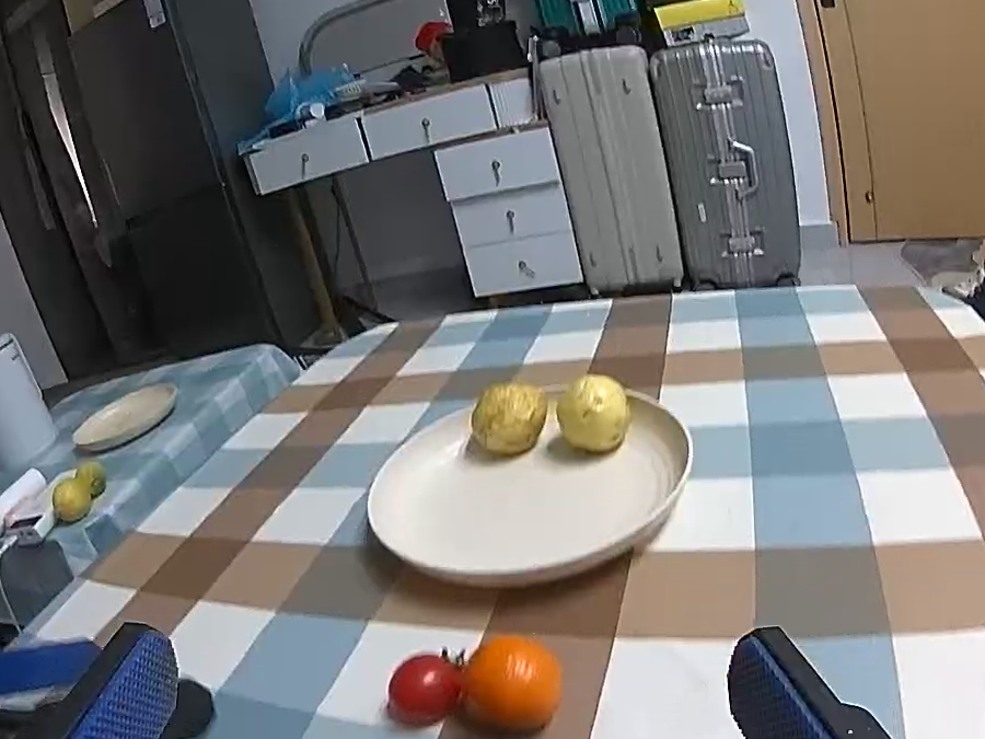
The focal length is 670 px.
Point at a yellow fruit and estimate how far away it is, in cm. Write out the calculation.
Pixel: (594, 405)
Edge pixels: (593, 376), (593, 452)
Size in pixels = 452 - 376 = 76 px
True size ≈ 4.9 cm
Distance = focal length * true size / size in pixels = 670 * 4.9 / 76 = 43.2 cm
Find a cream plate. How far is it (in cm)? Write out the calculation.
Pixel: (473, 519)
Edge pixels: (369, 516), (689, 468)
Size in pixels = sqrt((689 - 369)^2 + (516 - 468)^2) = 324 px
True size ≈ 19.3 cm
Distance = focal length * true size / size in pixels = 670 * 19.3 / 324 = 39.9 cm
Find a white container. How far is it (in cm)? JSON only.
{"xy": [4, 400], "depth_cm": 102.1}
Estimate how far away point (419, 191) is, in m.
2.33
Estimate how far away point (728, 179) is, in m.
1.62
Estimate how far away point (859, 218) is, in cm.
200.2
